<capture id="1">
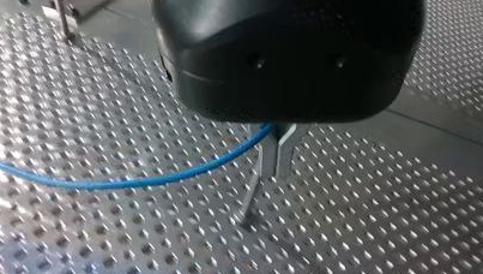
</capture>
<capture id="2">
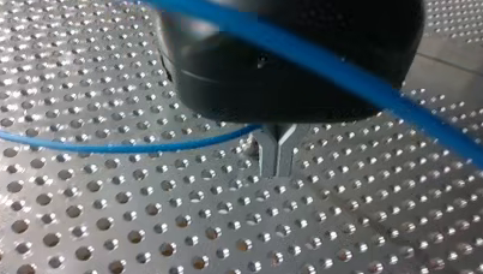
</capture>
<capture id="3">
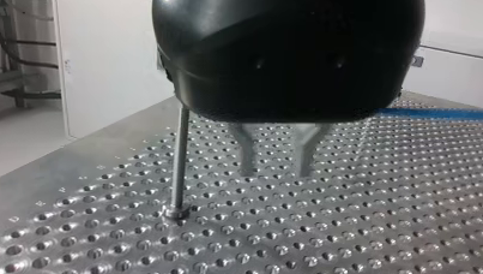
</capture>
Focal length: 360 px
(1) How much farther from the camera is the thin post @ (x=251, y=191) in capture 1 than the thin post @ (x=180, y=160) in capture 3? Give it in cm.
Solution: 4.3 centimetres.
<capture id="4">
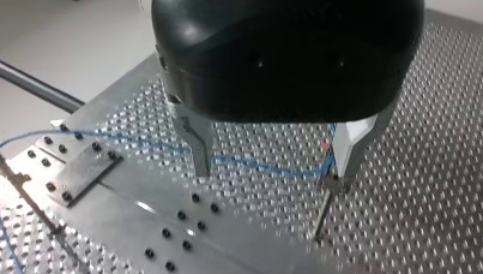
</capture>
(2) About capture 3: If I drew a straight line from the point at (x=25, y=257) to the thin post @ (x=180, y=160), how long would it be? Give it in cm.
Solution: 10.5 centimetres.
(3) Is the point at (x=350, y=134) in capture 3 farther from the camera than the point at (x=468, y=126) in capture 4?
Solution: No.
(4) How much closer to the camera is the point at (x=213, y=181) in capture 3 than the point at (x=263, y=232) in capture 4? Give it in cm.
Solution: 13.9 centimetres.
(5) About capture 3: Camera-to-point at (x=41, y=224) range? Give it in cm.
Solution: 23.7 centimetres.
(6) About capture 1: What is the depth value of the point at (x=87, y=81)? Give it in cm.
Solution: 40.0 centimetres.
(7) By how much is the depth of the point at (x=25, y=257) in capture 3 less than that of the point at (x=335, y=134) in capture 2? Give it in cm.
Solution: 8.6 centimetres.
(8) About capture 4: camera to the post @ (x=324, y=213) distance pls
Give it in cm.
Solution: 40.9 centimetres.
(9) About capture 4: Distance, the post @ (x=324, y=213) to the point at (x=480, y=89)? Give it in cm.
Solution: 42.3 centimetres.
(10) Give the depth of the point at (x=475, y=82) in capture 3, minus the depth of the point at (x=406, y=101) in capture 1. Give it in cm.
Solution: 52.8 centimetres.
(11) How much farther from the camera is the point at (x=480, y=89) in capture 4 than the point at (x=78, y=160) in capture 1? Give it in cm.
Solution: 29.8 centimetres.
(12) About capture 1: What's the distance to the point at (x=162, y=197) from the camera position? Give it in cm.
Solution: 31.8 centimetres.
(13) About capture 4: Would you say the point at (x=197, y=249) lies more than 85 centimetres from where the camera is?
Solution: No.
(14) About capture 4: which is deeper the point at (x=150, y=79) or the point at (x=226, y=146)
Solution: The point at (x=150, y=79).
